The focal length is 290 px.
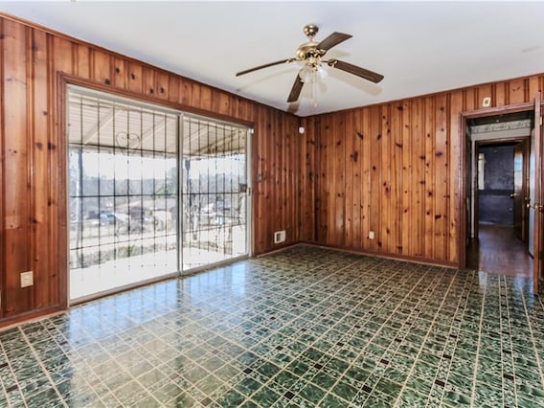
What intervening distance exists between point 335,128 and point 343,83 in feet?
5.08

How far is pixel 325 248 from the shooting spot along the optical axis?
18.4 ft

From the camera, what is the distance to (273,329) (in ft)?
7.91

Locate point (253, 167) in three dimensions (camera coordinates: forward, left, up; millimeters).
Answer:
(4893, 316, 629)

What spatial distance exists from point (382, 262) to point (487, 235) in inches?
181

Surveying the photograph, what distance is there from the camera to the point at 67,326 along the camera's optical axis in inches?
99.4

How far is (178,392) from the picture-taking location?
169 centimetres

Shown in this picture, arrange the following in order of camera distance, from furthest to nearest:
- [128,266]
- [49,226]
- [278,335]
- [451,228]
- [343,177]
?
[343,177], [451,228], [128,266], [49,226], [278,335]

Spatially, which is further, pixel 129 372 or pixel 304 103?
pixel 304 103

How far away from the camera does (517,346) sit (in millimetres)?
2111

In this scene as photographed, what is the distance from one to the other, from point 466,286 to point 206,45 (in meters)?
4.03

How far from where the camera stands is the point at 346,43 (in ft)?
9.41

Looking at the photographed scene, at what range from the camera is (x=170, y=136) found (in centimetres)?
378

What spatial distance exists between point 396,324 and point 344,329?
0.49 meters

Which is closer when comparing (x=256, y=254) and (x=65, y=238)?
(x=65, y=238)

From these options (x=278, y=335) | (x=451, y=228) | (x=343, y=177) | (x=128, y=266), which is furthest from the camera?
(x=343, y=177)

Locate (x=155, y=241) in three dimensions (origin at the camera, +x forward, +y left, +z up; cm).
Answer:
(377, 152, -49)

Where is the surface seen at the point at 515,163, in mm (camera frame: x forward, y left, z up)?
(6926, -5974, 998)

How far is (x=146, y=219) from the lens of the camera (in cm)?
366

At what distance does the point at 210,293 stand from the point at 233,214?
1.73 m

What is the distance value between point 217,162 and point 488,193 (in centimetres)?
942

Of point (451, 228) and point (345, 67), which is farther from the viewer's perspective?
point (451, 228)

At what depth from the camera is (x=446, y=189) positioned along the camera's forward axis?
4326mm
